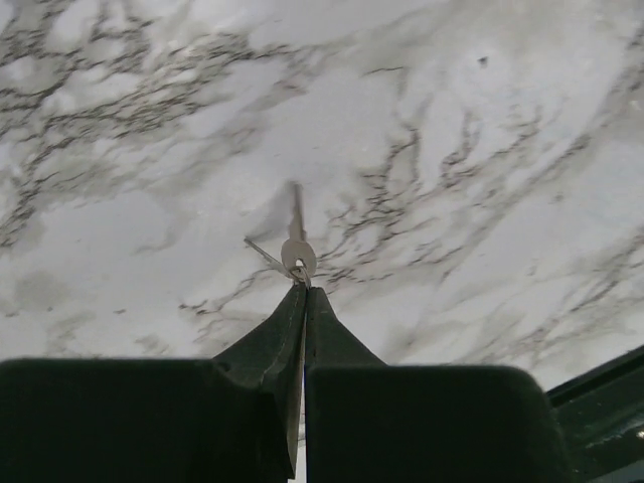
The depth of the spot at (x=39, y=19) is 138 mm.
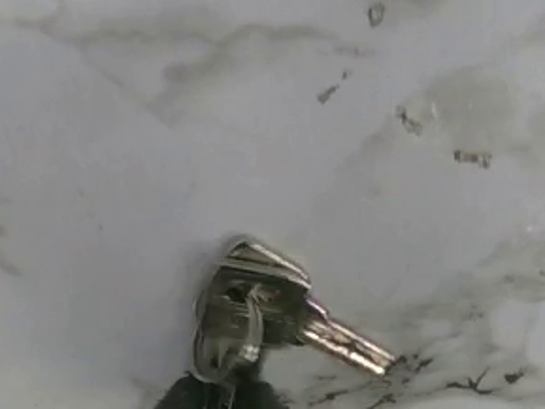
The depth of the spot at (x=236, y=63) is 119 mm.
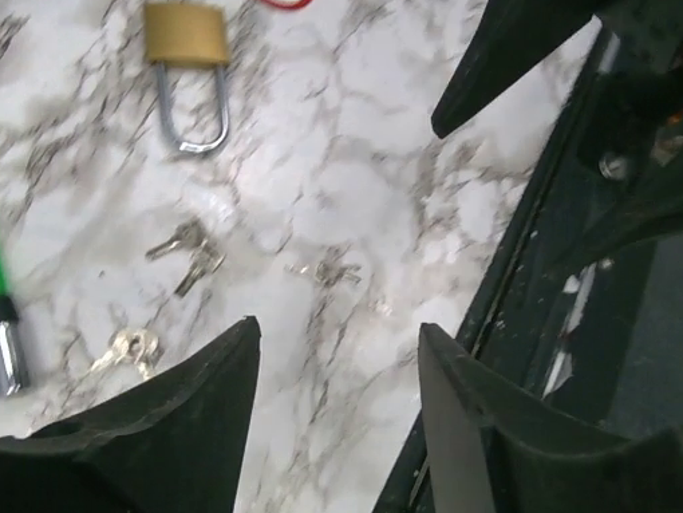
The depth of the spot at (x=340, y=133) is 413 mm.
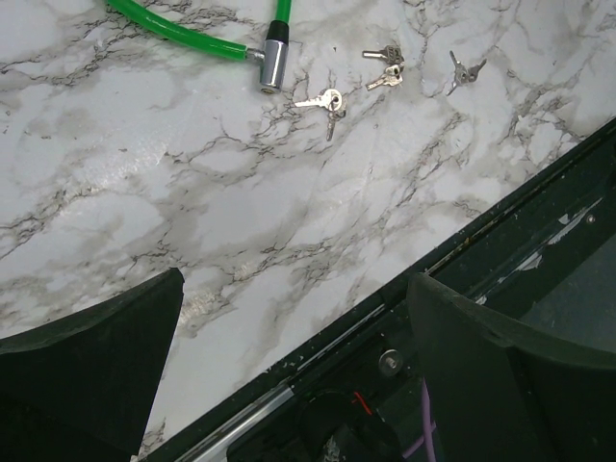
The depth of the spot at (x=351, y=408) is 379 mm.
